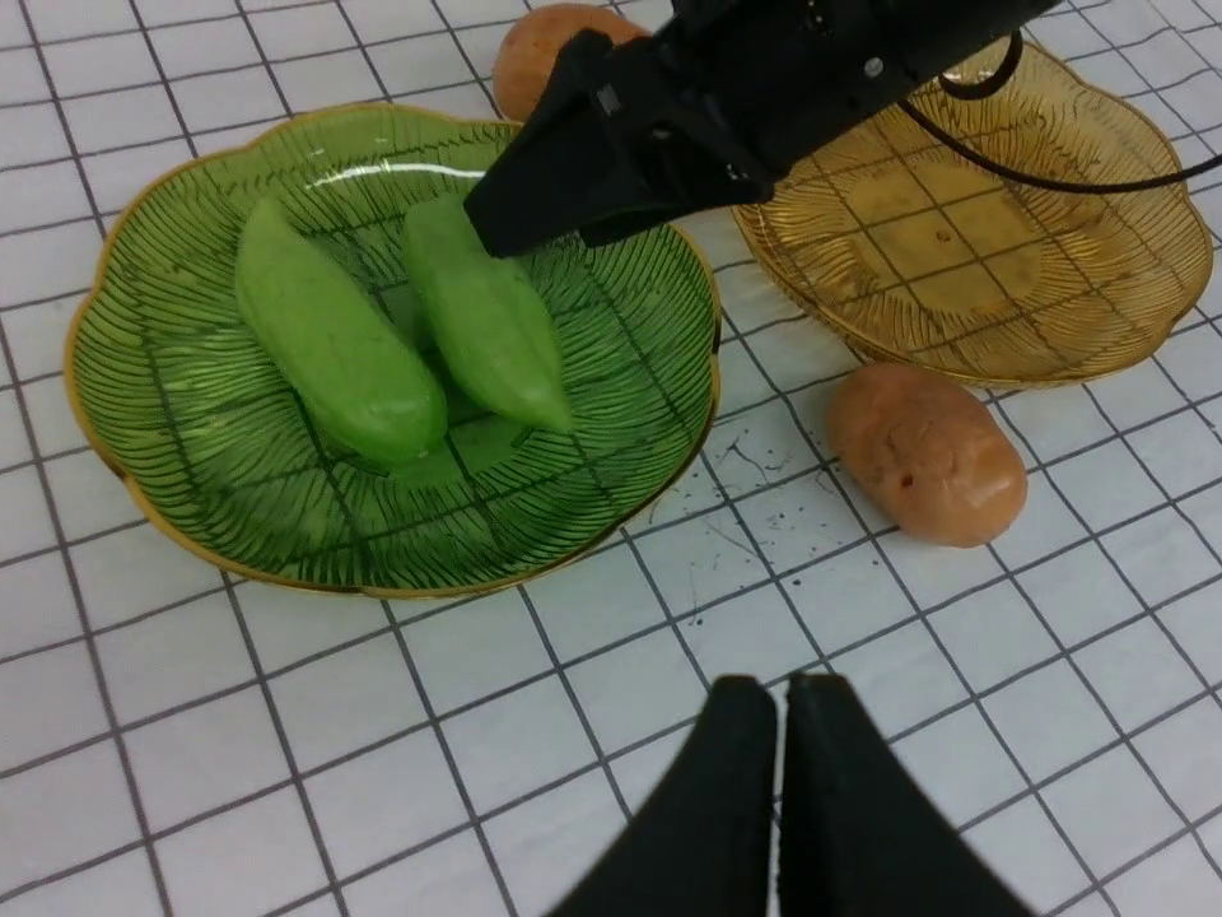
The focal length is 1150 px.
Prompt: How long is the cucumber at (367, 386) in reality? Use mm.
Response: End to end, the cucumber at (367, 386) spans about 117 millimetres.

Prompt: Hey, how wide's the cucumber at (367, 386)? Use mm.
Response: In reality, the cucumber at (367, 386) is 45 millimetres wide.

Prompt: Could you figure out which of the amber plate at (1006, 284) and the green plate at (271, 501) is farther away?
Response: Of the amber plate at (1006, 284) and the green plate at (271, 501), the one with the larger depth is the amber plate.

